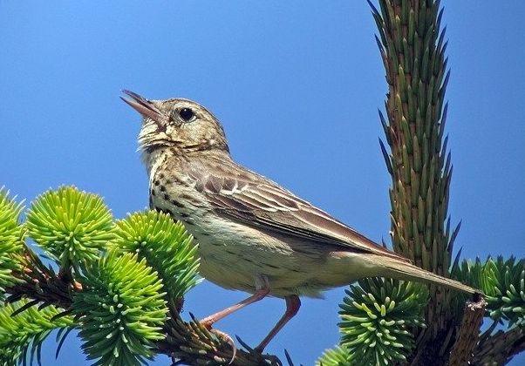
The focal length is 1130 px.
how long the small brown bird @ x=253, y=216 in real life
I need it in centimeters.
I make the small brown bird @ x=253, y=216 about 14.3 cm.
